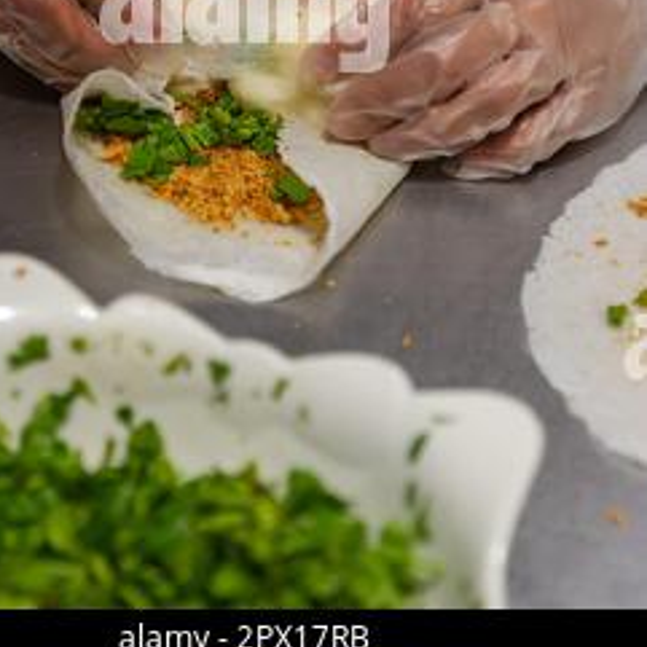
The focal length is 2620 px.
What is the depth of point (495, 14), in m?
1.132
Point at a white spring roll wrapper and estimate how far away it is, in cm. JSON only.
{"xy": [251, 240], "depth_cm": 111.0}
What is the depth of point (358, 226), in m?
1.113
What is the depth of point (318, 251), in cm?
110.3
